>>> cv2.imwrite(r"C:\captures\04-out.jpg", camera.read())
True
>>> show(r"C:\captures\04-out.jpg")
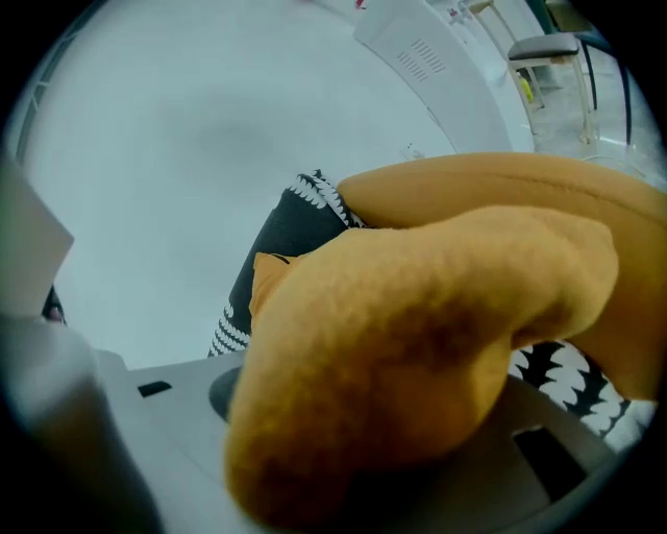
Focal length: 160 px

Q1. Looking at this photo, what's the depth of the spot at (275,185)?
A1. 41.0 cm

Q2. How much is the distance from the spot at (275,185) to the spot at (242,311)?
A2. 40.2 cm

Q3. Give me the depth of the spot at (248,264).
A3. 44.3 cm

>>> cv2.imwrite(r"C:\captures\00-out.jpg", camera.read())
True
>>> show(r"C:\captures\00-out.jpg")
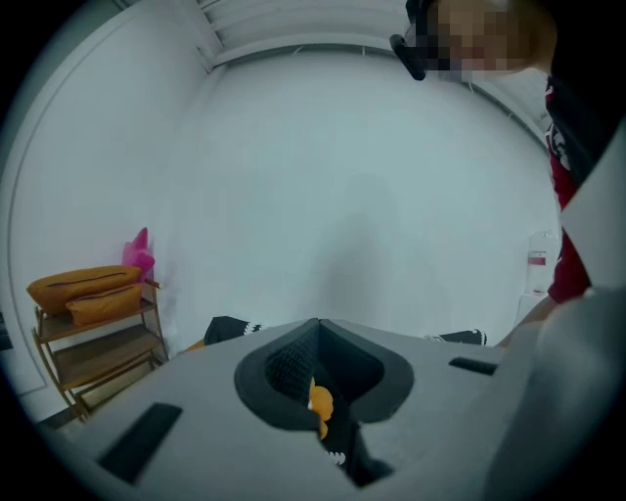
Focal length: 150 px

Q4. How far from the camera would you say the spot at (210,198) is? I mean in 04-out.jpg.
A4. 36.8 cm

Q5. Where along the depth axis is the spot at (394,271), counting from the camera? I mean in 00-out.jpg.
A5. 60.3 cm

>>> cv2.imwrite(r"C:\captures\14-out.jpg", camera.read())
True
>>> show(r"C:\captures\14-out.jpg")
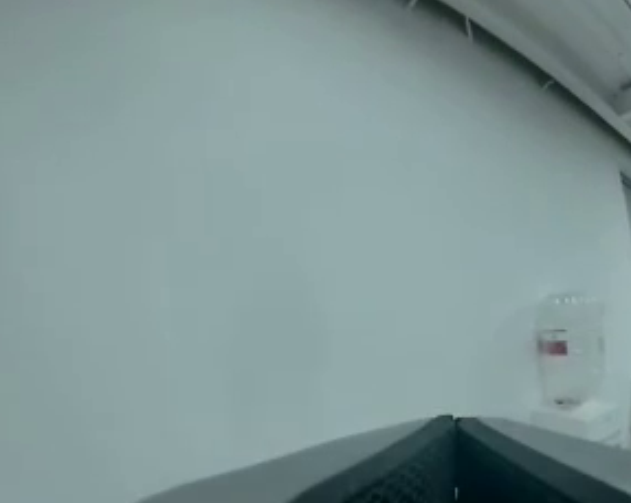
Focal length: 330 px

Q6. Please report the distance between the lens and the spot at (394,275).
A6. 102.3 cm

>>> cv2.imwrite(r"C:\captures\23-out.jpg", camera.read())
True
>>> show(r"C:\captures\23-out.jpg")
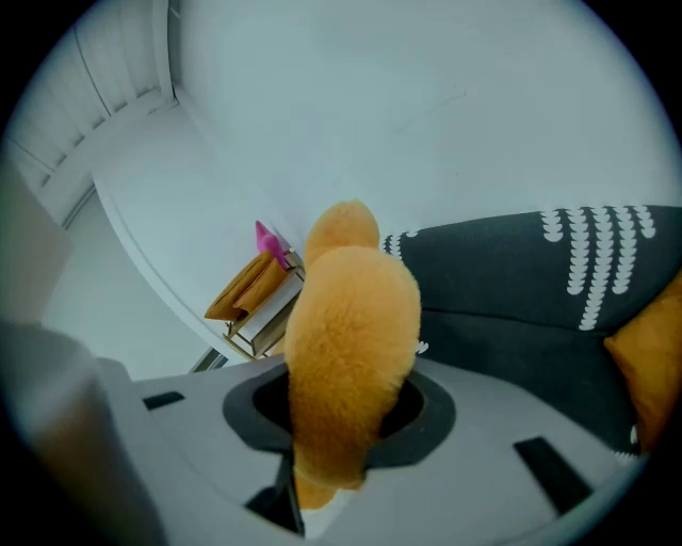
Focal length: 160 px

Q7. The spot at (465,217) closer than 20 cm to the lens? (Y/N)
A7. N

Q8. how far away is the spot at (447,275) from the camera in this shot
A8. 43.0 cm

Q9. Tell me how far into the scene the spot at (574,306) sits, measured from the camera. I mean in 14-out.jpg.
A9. 97.5 cm

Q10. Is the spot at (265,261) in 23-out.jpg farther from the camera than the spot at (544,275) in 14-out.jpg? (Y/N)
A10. N

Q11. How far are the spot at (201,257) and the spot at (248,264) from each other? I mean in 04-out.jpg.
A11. 17.2 cm

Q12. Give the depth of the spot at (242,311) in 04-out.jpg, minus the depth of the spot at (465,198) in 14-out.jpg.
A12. -72.1 cm

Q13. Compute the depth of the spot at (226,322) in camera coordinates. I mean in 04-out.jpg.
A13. 46.7 cm

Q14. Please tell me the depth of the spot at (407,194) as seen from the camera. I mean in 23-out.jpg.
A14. 43.4 cm

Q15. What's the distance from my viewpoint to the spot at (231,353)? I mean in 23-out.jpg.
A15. 103.1 cm

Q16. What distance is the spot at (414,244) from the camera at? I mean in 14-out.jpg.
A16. 106.6 cm

